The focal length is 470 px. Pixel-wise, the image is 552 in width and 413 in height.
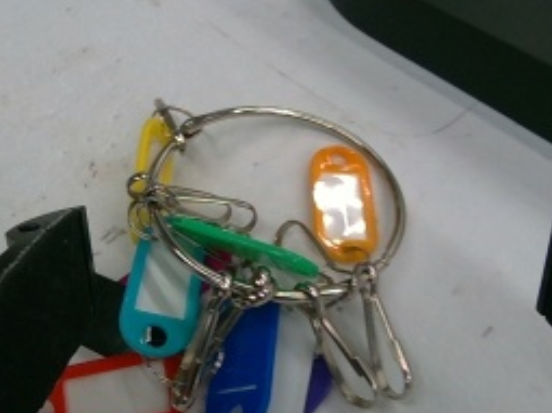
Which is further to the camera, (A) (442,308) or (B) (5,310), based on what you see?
(A) (442,308)

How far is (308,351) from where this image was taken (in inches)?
5.27

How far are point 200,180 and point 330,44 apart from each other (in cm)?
9.4

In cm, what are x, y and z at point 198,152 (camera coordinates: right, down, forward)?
(-3.1, -2.2, 18.7)

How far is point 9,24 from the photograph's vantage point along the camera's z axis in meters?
0.240

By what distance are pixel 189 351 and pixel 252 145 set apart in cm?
8.7

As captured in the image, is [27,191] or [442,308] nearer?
[442,308]

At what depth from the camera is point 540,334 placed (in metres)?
0.144

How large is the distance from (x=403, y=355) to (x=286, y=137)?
94 millimetres

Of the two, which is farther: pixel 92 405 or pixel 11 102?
pixel 11 102

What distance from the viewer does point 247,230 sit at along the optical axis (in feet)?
0.530

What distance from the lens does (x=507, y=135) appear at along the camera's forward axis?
185 millimetres

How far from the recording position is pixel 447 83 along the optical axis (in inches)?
7.96

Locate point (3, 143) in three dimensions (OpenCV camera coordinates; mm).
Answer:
(-115, -26, 195)

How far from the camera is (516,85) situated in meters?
0.178

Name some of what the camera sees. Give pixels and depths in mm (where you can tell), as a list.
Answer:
- metal key ring (286, 295)
- black oval tray (542, 65): 165 mm

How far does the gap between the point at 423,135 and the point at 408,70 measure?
0.037 meters

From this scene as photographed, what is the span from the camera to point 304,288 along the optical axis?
0.131m
